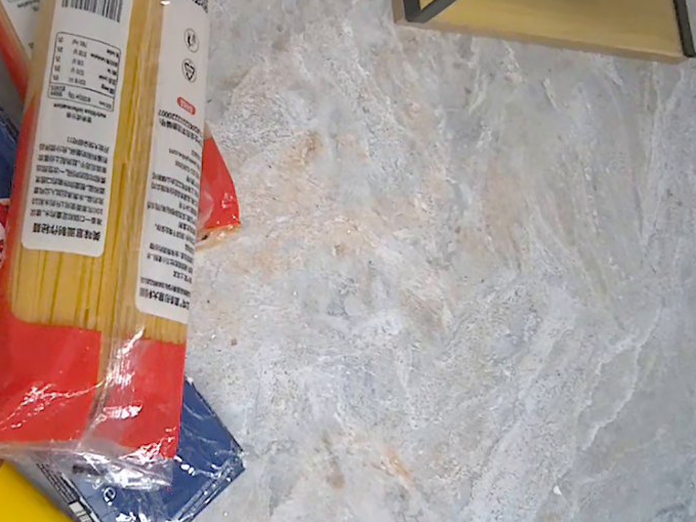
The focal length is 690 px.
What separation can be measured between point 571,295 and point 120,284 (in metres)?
0.347

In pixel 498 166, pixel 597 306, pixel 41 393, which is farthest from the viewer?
pixel 597 306

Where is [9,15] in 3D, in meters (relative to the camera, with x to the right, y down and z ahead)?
(-0.159, -0.107, 0.295)

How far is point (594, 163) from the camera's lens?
0.554 metres

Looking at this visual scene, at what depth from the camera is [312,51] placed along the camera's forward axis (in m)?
0.424

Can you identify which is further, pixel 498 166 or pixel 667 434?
pixel 667 434

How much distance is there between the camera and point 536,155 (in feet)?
1.710

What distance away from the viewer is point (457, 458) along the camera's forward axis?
0.444 meters

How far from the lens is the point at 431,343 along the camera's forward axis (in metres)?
0.444

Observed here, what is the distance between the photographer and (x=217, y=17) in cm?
38.9

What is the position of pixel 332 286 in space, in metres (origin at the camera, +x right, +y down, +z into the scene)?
(-0.013, 0.014, 0.410)

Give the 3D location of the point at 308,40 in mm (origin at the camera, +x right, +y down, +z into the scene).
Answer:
(-28, -129, 422)

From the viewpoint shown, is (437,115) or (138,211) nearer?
(138,211)

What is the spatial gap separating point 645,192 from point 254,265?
0.351 m

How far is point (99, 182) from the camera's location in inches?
11.22

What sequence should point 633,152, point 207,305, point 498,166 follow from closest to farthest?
point 207,305 < point 498,166 < point 633,152

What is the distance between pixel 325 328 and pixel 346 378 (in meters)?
0.030

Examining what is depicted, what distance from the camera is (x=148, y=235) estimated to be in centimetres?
29.6

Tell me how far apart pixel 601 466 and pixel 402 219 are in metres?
0.219

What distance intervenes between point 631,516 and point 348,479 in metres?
0.236

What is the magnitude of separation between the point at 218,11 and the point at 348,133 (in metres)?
0.105

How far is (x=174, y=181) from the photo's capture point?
1.018 feet

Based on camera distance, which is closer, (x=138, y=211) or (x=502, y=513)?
(x=138, y=211)
